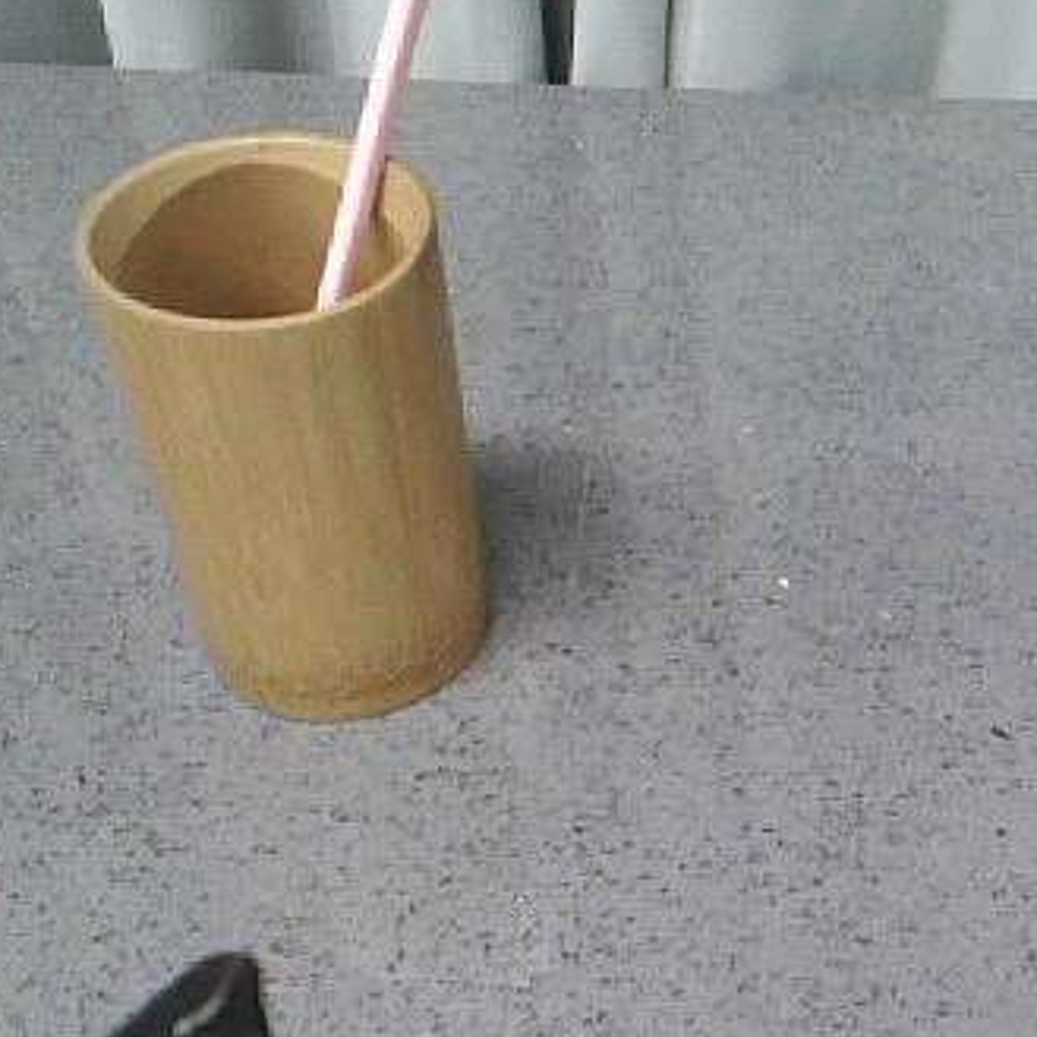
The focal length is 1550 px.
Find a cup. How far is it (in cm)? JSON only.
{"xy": [304, 436], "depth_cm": 34.1}
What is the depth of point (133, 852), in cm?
38.6
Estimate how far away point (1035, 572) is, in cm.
46.2
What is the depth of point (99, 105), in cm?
64.8
